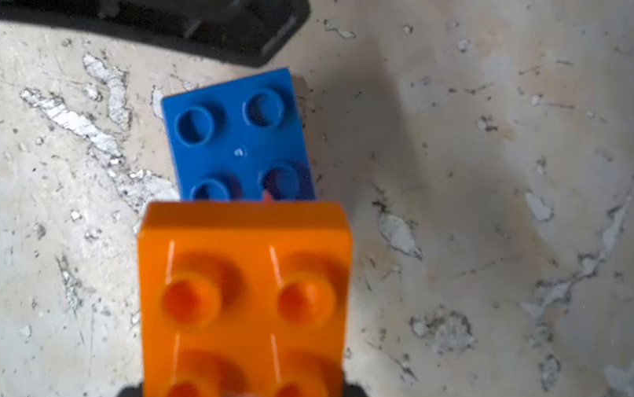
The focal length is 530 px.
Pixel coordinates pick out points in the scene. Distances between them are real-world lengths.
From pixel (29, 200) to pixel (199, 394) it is 0.128 m.
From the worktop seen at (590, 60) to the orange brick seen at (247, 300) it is 0.152 m.
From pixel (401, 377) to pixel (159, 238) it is 0.141 m.
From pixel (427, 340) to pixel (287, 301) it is 0.126 m.
